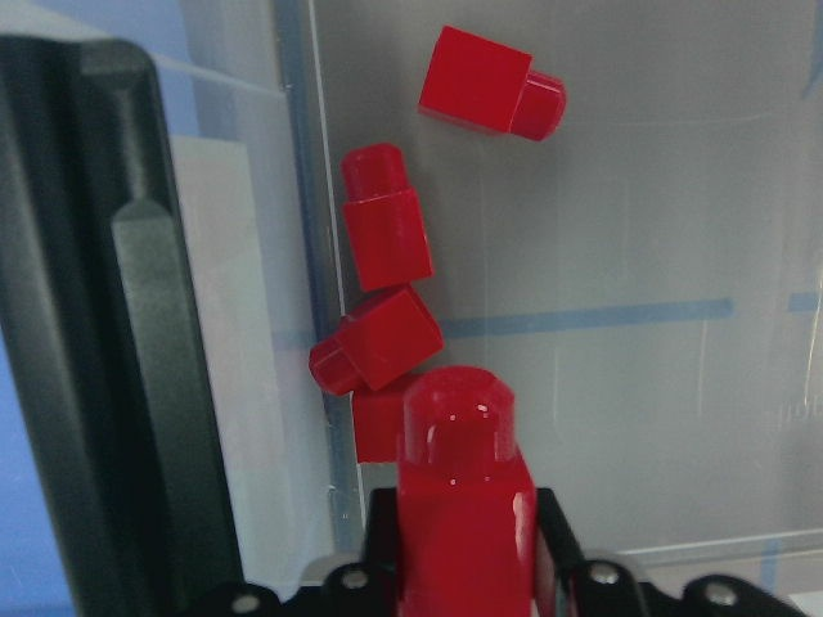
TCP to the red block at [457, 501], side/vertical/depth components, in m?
0.003 m left / 0.017 m up / 0.023 m back

